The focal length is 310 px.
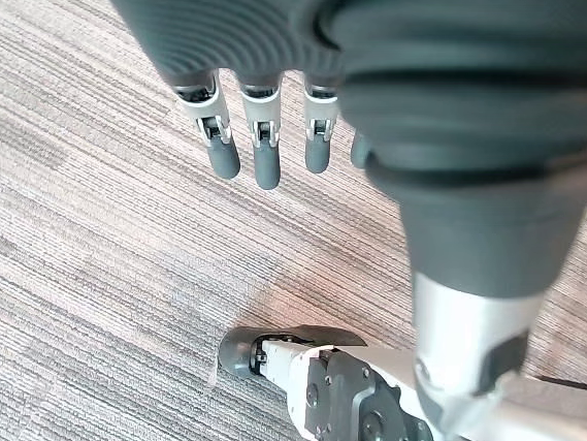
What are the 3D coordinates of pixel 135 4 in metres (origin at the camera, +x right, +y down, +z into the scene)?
(-0.032, -0.044, 0.064)

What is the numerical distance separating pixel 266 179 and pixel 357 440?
0.489ft

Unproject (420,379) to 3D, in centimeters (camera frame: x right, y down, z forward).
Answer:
(4.1, 5.1, 10.0)

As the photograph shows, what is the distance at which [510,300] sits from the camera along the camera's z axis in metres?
0.07

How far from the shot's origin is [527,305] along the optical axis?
6.5cm

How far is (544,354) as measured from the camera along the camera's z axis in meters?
0.46

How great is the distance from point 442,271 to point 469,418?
2.94 inches

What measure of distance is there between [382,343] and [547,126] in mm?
445

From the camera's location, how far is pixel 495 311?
0.07 m

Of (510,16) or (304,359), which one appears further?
(304,359)

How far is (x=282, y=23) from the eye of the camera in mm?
63

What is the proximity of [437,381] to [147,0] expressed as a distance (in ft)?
0.40

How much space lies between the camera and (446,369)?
0.09m

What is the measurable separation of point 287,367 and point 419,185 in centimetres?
28.3

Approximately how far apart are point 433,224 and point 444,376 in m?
0.05

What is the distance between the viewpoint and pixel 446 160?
0.05 m

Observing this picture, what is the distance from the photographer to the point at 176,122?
1.540 feet

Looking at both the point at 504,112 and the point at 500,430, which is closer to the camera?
the point at 504,112

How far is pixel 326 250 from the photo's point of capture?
0.46 m

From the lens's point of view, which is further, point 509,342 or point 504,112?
point 509,342

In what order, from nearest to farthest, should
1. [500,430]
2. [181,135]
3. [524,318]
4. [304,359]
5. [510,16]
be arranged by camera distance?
[510,16]
[524,318]
[500,430]
[304,359]
[181,135]

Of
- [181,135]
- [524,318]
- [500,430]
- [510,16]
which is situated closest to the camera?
[510,16]

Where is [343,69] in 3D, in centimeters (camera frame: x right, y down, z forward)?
(1.0, -2.9, 6.2)
